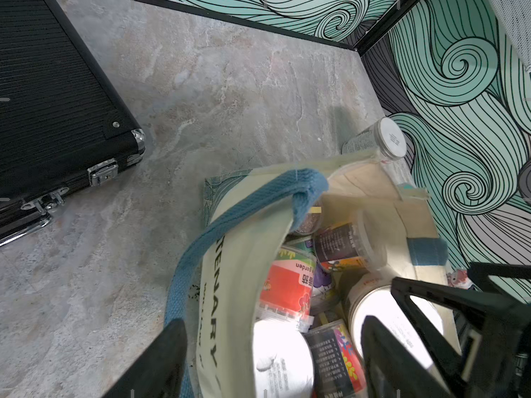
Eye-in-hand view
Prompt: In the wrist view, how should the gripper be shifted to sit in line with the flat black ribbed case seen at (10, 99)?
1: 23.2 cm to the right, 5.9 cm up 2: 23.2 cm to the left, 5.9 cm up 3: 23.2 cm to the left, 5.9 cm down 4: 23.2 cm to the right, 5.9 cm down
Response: 2

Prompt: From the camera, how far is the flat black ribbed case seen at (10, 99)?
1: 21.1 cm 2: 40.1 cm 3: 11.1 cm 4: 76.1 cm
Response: 1

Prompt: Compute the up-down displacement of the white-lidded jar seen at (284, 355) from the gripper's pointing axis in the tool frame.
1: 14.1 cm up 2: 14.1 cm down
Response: 2

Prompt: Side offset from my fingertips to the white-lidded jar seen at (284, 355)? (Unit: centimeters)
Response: 1.0 cm to the right

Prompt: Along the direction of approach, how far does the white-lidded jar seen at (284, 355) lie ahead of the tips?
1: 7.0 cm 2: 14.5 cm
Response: 1

